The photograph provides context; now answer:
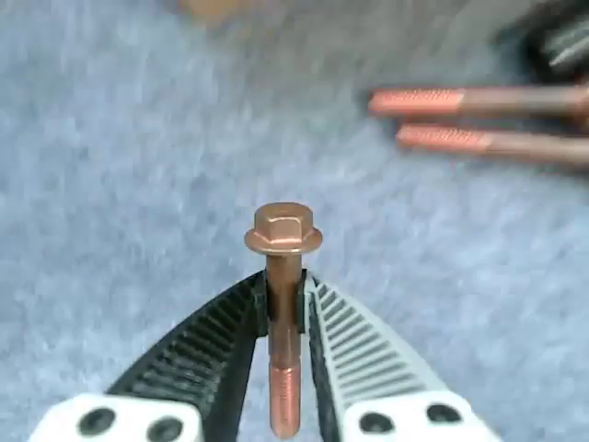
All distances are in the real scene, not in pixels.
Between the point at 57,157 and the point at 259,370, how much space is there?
0.110 meters

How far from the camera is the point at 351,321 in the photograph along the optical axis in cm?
10.0

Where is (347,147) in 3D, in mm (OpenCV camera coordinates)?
(19, -25, 145)

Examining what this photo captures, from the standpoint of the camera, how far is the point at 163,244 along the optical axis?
0.514 ft

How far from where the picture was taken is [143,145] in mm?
151

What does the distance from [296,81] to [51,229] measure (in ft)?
0.354

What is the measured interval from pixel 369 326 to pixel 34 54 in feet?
0.490

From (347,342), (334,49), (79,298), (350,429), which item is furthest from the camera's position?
(79,298)

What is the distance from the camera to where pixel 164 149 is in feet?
0.494

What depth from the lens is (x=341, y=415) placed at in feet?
0.238

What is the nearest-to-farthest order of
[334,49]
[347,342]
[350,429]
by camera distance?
[350,429] → [347,342] → [334,49]

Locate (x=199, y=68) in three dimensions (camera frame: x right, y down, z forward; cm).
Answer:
(-3.3, -5.3, 14.5)

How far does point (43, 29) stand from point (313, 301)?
0.136 metres

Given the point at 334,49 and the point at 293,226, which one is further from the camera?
the point at 334,49

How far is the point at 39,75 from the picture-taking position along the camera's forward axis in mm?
151

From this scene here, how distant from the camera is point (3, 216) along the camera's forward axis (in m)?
0.160

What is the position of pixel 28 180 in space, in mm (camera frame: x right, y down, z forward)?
(-100, -15, 157)

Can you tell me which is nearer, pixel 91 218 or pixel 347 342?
pixel 347 342

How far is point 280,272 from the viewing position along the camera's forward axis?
0.114 metres

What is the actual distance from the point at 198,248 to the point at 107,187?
4.0 cm

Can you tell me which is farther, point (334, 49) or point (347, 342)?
point (334, 49)

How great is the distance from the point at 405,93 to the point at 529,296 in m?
0.084

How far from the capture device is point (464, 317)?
0.494 ft
